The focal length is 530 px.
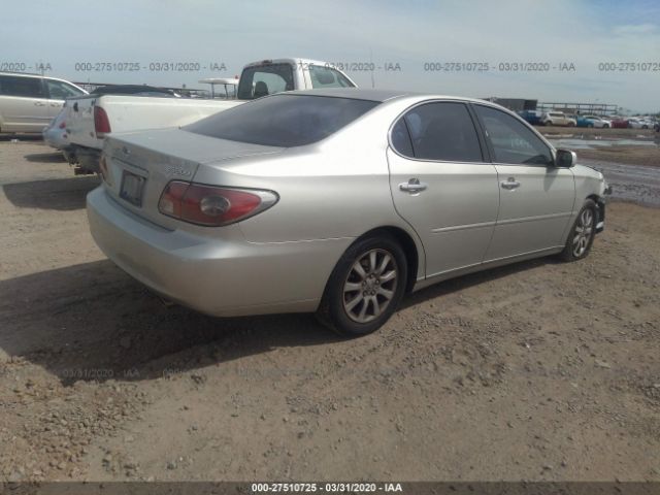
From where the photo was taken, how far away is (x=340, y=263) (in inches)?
124

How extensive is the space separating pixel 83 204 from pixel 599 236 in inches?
256

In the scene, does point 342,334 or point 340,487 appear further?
point 342,334

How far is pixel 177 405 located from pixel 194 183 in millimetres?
1141

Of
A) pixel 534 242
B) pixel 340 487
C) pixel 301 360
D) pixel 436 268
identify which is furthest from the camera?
pixel 534 242

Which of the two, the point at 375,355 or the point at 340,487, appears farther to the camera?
the point at 375,355

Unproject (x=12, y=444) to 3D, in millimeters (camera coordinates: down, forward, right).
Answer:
(864, 2299, -1388)

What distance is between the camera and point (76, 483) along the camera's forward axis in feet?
6.98

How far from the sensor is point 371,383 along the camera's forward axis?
116 inches

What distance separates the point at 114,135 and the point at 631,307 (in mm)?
4149

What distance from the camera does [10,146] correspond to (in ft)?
40.4

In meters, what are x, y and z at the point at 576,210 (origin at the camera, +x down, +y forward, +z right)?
(-0.35, 5.07, 2.38)

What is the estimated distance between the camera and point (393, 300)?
3.58 metres

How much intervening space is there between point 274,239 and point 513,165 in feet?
7.88

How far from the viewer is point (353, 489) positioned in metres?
2.19

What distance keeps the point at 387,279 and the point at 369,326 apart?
0.33 meters

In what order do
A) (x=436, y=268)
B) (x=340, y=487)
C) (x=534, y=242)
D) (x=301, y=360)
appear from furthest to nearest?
(x=534, y=242) → (x=436, y=268) → (x=301, y=360) → (x=340, y=487)

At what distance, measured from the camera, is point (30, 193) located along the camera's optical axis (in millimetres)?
7129

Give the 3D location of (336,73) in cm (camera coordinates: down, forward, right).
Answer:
(-262, 792, 10)

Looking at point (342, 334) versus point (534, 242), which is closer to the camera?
point (342, 334)

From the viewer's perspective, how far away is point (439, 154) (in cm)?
374

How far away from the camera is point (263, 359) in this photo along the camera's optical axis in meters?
3.14

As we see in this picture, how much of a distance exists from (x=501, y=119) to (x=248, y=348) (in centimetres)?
285
